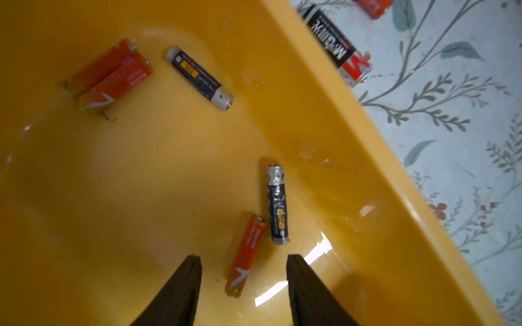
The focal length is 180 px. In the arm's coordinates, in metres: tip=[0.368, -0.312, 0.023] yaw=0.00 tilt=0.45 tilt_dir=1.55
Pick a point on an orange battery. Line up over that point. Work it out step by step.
Orange battery: at (256, 228)
Spot straight below the gripper: (248, 259)
Error right in the image ≈ 0.005 m
Error up in the image ≈ 0.016 m
Image right, in the arm's axes = (cos(yaw), sin(yaw)) = (cos(0.00), sin(0.00)) = (1.000, 0.000)
Image up, in the arm's axes = (-sin(yaw), cos(yaw)) = (0.000, 1.000)
Move = error right × image right + error up × image up = 0.005 × (1.000, 0.000) + 0.016 × (0.000, 1.000) = (0.005, 0.016) m
Goal = tip + move = (0.368, -0.312) + (0.005, 0.016) = (0.373, -0.296) m
Length of the move = √(0.005² + 0.016²) = 0.017 m
Already lined up (within 0.02 m)? 0.017 < 0.02, so yes
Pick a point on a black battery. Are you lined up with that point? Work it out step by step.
Black battery: at (274, 170)
Spot straight below the gripper: (248, 259)
Error right in the image ≈ 0.014 m
Error up in the image ≈ 0.046 m
Image right, in the arm's axes = (cos(yaw), sin(yaw)) = (cos(0.00), sin(0.00)) = (1.000, 0.000)
Image up, in the arm's axes = (-sin(yaw), cos(yaw)) = (0.000, 1.000)
Move = error right × image right + error up × image up = 0.014 × (1.000, 0.000) + 0.046 × (0.000, 1.000) = (0.014, 0.046) m
Goal = tip + move = (0.368, -0.312) + (0.014, 0.046) = (0.382, -0.266) m
Length of the move = √(0.014² + 0.046²) = 0.048 m
Lined up (within 0.02 m)? 0.048 ≥ 0.02, so no
